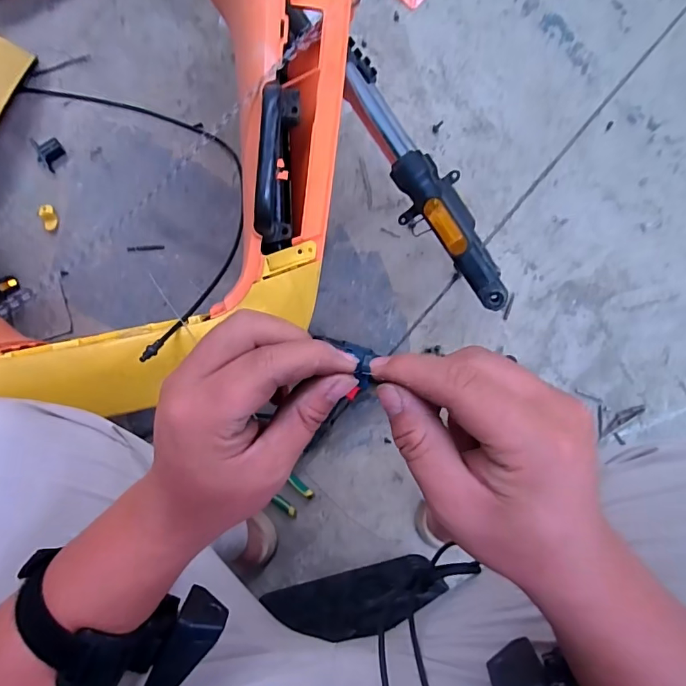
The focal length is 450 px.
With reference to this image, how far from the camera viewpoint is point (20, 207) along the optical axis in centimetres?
83.1

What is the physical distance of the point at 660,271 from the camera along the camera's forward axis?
0.867 meters

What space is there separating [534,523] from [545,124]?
891 millimetres

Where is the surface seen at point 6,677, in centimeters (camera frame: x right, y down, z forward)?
(-17.9, 17.8, 21.5)

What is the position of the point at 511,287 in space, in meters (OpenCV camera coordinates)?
(0.302, -0.095, 0.841)

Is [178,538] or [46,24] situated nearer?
[178,538]

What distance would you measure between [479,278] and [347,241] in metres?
0.321

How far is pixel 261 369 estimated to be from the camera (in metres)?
0.198

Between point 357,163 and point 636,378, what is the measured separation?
64.1 centimetres

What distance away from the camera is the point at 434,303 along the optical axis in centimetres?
82.4

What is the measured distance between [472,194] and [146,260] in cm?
60.3

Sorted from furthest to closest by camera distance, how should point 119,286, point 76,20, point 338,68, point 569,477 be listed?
point 76,20 > point 119,286 > point 338,68 > point 569,477

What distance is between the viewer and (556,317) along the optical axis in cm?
84.1

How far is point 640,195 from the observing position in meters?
0.877

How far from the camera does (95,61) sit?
34.56 inches

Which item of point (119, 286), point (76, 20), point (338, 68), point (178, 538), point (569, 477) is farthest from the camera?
point (76, 20)

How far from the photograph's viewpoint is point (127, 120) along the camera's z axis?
0.861m

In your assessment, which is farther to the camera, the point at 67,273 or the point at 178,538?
the point at 67,273

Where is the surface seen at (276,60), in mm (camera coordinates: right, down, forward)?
(-69, -281, 476)

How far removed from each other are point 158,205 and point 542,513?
0.835 m

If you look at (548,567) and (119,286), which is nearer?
(548,567)

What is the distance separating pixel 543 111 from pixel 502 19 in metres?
0.190

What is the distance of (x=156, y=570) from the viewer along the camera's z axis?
22.5cm
